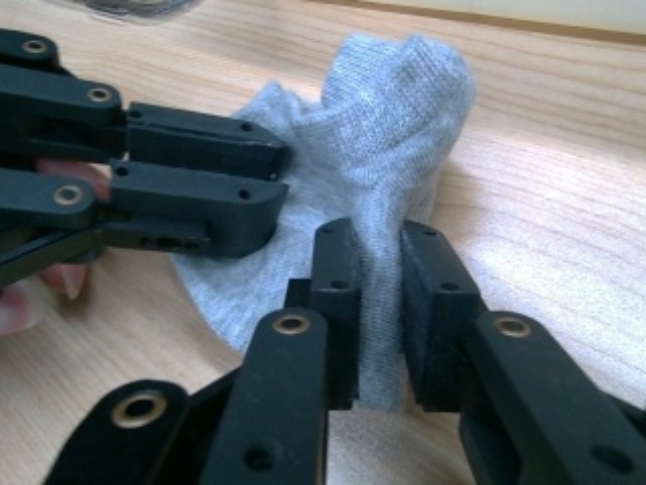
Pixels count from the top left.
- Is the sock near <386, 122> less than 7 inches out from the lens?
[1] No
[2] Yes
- 2
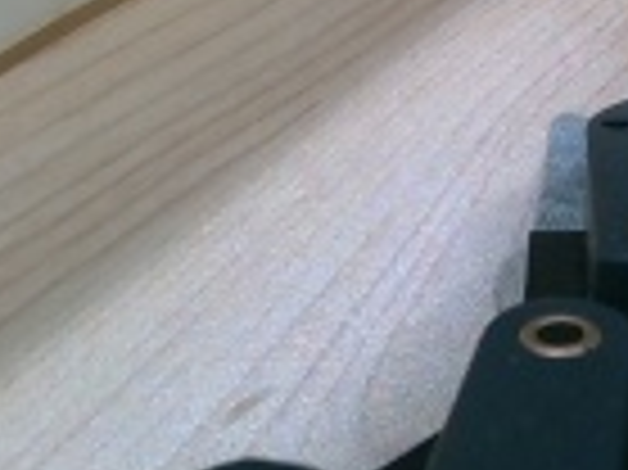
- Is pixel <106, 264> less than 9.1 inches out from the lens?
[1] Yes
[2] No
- 1
